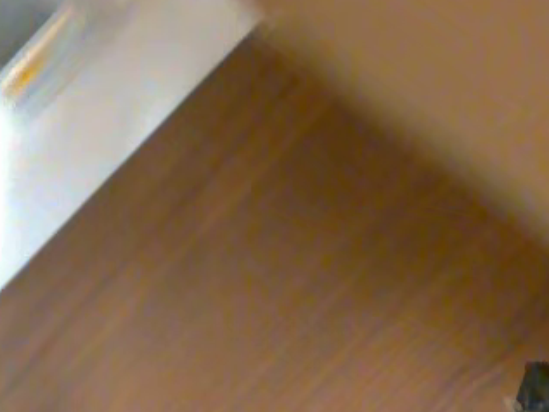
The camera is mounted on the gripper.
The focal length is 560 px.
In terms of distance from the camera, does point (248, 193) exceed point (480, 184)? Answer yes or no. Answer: Yes
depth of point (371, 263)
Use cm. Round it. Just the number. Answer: 49
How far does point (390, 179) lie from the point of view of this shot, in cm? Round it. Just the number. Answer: 51
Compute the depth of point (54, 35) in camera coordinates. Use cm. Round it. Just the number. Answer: 48
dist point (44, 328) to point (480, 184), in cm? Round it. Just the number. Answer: 46
